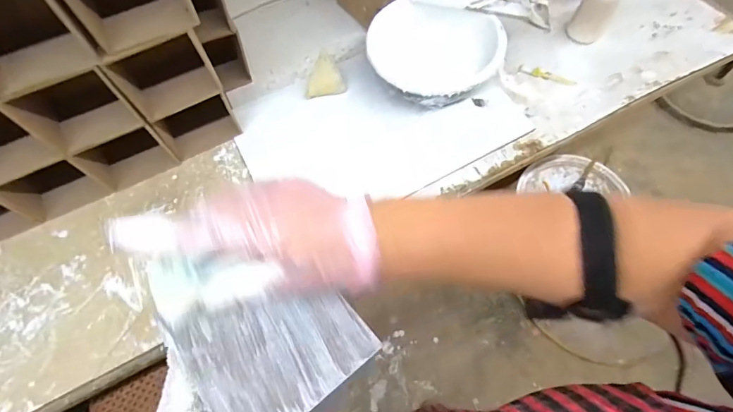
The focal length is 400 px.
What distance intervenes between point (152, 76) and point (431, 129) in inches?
17.76

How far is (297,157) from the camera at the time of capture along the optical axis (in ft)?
2.247

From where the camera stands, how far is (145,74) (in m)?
0.607

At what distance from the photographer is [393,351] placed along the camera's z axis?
118.4 cm

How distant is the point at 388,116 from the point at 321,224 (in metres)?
0.500

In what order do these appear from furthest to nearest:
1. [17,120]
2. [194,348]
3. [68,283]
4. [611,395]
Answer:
1. [68,283]
2. [17,120]
3. [194,348]
4. [611,395]

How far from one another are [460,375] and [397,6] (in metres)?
0.994

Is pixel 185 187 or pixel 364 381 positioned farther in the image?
pixel 364 381

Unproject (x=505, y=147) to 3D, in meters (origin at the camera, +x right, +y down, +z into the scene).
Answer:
(0.228, -0.095, 0.656)

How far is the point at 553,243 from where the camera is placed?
24.4 cm

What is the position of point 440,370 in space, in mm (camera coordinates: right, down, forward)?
(217, 479, 1171)

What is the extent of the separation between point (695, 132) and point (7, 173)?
201.3cm

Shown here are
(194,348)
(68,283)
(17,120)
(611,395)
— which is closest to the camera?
(611,395)

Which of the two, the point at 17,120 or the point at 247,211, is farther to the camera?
the point at 17,120

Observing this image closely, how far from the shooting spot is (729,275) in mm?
197

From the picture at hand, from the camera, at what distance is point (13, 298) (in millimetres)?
585

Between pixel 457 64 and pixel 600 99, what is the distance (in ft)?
0.875

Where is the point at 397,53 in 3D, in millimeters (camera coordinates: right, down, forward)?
(50, -250, 660)

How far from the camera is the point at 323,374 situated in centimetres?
25.8

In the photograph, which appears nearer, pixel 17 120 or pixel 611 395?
pixel 611 395

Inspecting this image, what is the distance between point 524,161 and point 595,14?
316 mm

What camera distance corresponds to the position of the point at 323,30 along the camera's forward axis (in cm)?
81.7

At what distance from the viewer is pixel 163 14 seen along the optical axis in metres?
0.484
